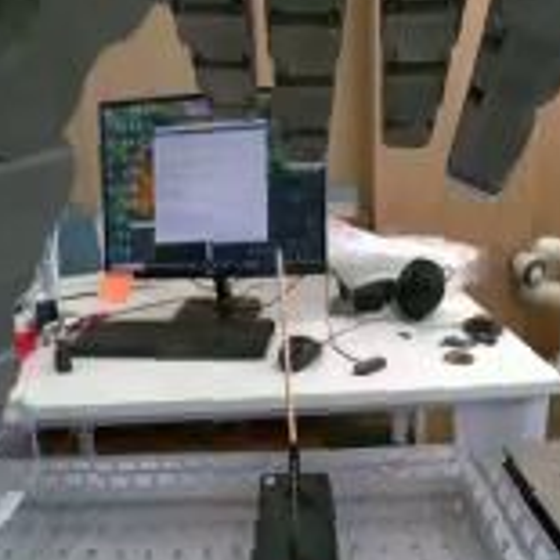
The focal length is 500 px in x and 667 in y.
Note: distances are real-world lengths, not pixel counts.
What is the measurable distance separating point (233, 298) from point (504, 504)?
2.957 feet

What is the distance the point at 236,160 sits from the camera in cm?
115.3

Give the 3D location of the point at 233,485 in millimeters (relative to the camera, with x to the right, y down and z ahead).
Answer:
(-47, 155, 486)

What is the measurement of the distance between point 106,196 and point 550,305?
2.290 meters

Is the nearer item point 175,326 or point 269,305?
point 175,326

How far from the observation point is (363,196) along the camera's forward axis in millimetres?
2779

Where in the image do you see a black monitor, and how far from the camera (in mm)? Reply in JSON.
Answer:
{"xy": [211, 186], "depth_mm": 1166}

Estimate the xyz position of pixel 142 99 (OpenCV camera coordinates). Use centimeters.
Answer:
(-32.5, -32.1, 118.4)

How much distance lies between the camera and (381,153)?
2588mm

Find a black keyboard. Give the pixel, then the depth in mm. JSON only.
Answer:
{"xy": [175, 334], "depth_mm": 1061}

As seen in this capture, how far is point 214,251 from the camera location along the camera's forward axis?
117.1 cm

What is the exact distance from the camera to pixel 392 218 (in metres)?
2.626

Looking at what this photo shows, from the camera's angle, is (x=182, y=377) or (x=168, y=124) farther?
(x=168, y=124)

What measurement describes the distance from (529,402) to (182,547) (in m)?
0.662

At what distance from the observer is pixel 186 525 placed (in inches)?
17.19

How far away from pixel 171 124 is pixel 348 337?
0.557m

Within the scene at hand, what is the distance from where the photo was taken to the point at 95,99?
9.124 ft

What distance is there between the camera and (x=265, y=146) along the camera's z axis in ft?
3.742
